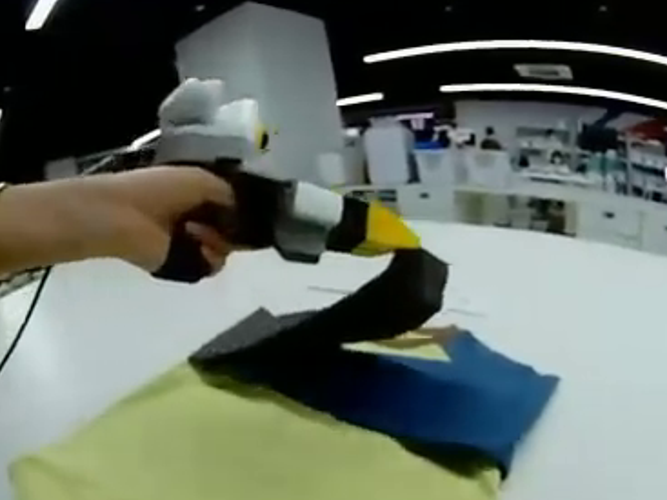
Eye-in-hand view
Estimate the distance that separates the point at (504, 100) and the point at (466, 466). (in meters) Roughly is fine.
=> 7.34
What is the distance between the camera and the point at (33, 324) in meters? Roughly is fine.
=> 0.67
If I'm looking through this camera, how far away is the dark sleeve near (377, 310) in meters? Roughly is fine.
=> 0.29
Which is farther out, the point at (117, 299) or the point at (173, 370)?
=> point at (117, 299)
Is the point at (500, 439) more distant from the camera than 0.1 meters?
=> yes
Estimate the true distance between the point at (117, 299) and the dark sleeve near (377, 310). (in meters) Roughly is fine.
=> 0.67
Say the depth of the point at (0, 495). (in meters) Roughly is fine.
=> 0.19
